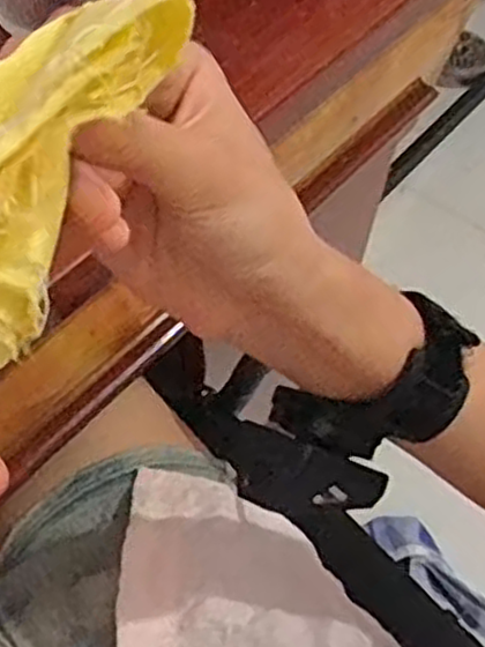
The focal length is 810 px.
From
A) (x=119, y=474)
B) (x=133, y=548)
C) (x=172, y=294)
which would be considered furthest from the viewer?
(x=119, y=474)

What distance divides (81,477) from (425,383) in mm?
302

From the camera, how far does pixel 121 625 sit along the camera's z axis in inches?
17.19

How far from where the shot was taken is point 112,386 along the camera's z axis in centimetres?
51.6

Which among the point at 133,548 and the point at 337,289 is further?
the point at 133,548

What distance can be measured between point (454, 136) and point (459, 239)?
0.181m

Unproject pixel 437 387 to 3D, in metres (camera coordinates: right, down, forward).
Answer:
(0.071, 0.023, 0.309)

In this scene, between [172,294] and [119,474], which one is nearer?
[172,294]

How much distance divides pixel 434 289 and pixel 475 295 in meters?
0.081

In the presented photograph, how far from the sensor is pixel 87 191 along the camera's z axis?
19.6cm

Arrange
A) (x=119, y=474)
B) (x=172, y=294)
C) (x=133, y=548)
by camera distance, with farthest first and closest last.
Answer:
(x=119, y=474) > (x=133, y=548) > (x=172, y=294)

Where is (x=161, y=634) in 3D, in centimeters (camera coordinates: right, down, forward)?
(-4.4, 16.3, 43.7)

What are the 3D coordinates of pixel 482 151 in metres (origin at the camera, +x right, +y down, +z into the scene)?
(0.418, -0.304, 1.449)

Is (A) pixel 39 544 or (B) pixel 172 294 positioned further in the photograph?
(A) pixel 39 544

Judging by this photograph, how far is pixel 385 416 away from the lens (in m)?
0.312

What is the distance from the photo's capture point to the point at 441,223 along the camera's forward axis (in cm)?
142.7

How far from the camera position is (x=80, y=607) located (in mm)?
460

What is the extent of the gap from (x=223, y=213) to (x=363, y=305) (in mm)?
77

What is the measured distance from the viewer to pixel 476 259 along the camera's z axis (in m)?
1.434

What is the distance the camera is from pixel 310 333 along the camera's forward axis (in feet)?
0.911

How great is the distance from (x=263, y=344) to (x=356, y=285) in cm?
3.7

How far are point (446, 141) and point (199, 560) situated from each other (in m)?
1.117

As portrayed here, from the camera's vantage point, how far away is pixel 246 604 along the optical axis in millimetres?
449
